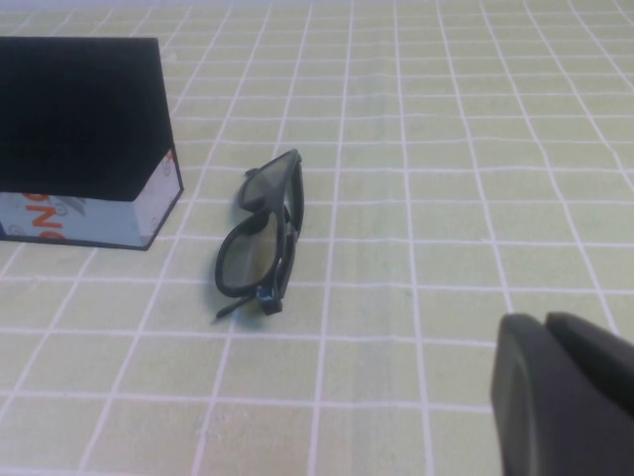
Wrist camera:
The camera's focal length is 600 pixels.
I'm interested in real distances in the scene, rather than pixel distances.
Point <306, 281> and point <336, 121> are 20.9 centimetres apart.
Of point <116, 27> and point <336, 121>, the shallower in depth is point <336, 121>.
From the lens, point <247, 96> is about 56.6 centimetres away.
As the crow flies, point <247, 96> to point <262, 96> is 1.4 centimetres.
The Euclidean distance from point <491, 164> to point <116, 27> measures 50.8 centimetres.
Point <306, 281> appears at a camera distance of 35.3 centimetres.
